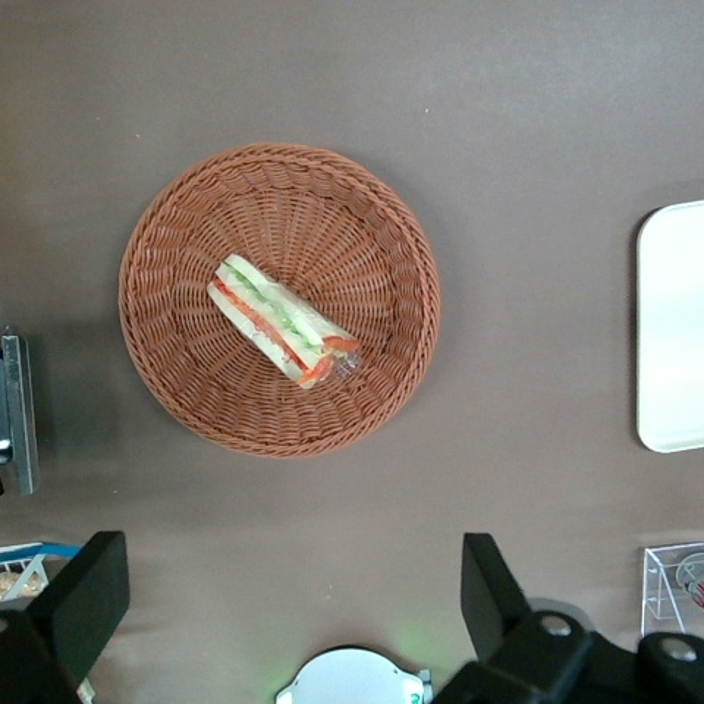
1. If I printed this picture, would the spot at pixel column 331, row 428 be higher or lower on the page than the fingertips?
Higher
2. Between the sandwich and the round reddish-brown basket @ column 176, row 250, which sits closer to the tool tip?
The sandwich
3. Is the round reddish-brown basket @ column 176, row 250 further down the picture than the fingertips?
No
